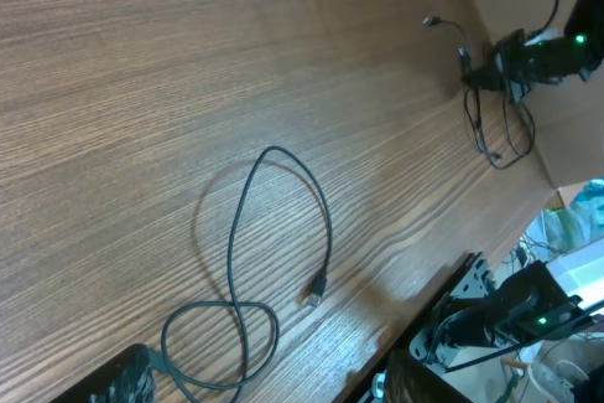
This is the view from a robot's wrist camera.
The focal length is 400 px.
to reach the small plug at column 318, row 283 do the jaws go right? Yep
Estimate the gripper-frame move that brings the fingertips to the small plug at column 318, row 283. Right by 2.0 in, down by 7.4 in, forward by 12.2 in
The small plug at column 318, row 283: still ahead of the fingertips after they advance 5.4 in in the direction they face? Yep
